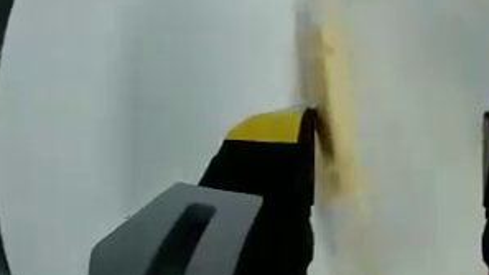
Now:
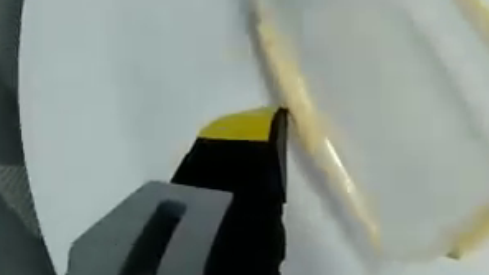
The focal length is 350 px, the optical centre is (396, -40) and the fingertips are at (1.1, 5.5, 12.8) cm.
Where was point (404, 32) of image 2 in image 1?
[467, 71]
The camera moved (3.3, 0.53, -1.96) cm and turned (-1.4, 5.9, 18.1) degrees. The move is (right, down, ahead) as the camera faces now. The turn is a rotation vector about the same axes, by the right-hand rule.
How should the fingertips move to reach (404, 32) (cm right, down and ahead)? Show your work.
Same point in image 1: (467, 71)
Lens distortion: too large to triangulate
Estimated depth ~ 24.3 cm
Right of the camera = (x - centre x) * depth / focal length = (404 - 396) * 24.3 / 350 = 0.6 cm
Down from the camera = (y - centre y) * depth / focal length = (32 - (-40)) * 24.3 / 350 = 5.0 cm
From the fingertips = (right, down, depth) - fingertips = (0.6, 5.0, 24.3) - (1.1, 5.5, 12.8) = (-0.5, -0.5, 11.5) cm
Between the fingers? no
